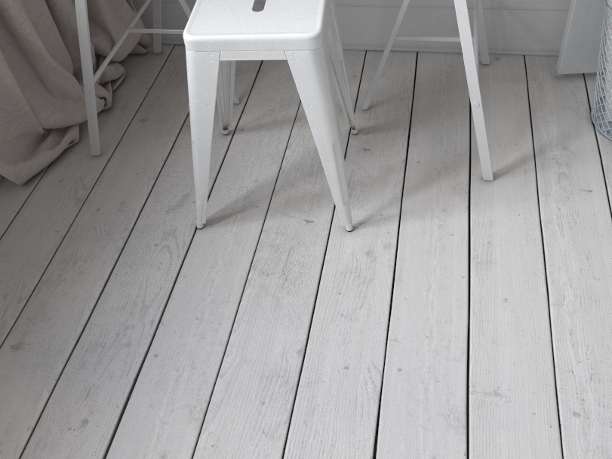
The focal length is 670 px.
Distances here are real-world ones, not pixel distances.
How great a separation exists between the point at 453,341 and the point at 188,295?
2.04 feet

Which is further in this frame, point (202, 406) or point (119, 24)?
point (119, 24)

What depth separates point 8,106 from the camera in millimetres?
1799

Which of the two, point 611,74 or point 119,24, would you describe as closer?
point 611,74

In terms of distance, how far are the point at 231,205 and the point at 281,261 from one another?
25 cm

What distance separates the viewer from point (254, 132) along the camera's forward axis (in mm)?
2008

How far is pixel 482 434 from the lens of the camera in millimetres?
1309

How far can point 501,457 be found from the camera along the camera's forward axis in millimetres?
1274

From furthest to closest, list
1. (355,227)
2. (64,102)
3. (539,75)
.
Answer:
(539,75) → (64,102) → (355,227)

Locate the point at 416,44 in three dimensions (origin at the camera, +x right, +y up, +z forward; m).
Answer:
(0.37, 0.63, 2.24)

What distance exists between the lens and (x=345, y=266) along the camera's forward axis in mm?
1624

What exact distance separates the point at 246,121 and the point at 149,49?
0.60m

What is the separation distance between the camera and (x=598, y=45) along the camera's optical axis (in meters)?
1.99

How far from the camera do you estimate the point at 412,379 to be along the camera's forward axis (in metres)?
1.40

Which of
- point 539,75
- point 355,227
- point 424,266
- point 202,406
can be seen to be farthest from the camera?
point 539,75

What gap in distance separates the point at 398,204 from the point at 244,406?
0.67 m

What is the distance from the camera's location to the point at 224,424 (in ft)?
4.46

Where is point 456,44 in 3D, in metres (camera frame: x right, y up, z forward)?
(0.50, 0.62, 2.22)

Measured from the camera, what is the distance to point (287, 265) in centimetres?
164

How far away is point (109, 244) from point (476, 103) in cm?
99

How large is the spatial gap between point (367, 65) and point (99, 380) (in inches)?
52.3

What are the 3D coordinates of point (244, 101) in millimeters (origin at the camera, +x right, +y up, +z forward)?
(-195, 409, 2124)

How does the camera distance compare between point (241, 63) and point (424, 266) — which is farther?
point (241, 63)
